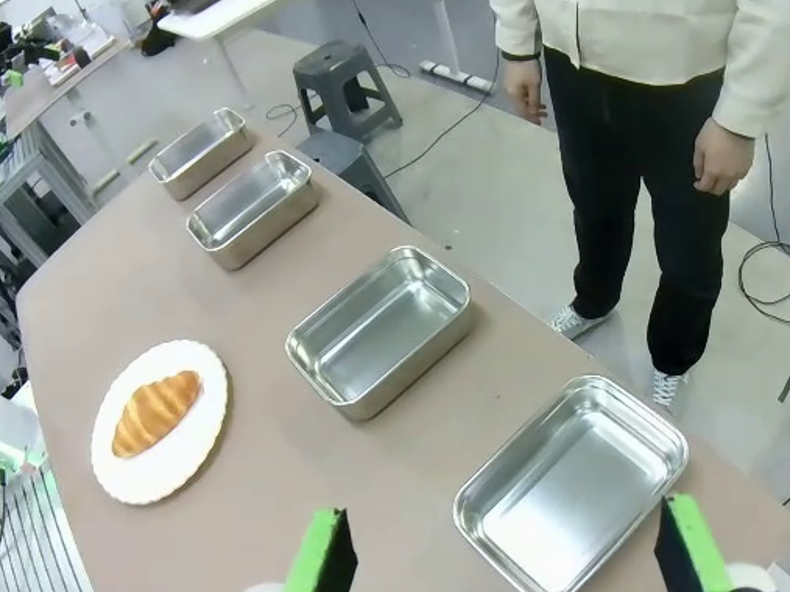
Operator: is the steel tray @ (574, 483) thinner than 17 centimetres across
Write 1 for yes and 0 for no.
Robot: 1
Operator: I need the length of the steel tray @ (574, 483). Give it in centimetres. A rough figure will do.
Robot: 19 centimetres.
